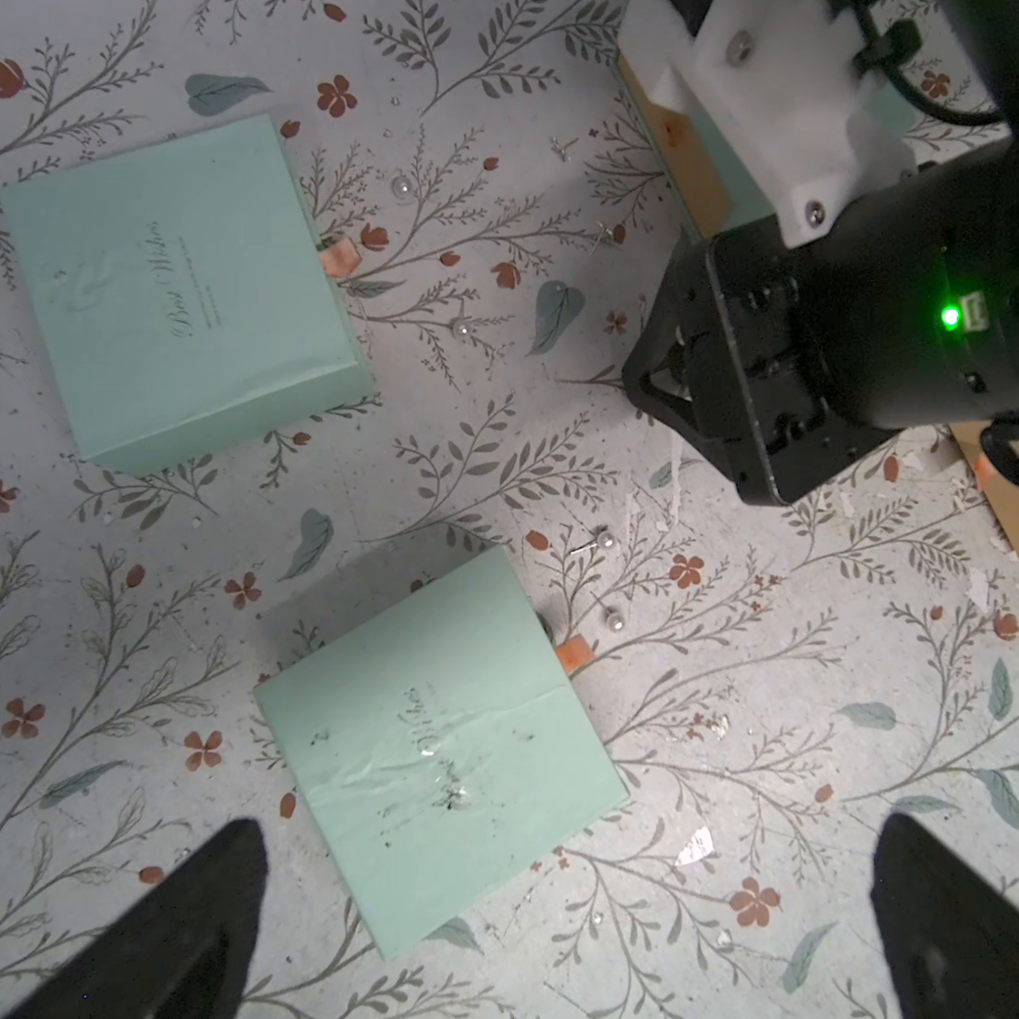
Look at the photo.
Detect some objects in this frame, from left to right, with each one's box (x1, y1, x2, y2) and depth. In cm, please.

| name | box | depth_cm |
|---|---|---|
| mint green box | [0, 115, 375, 475] | 20.6 |
| mint green box | [255, 547, 627, 959] | 20.0 |

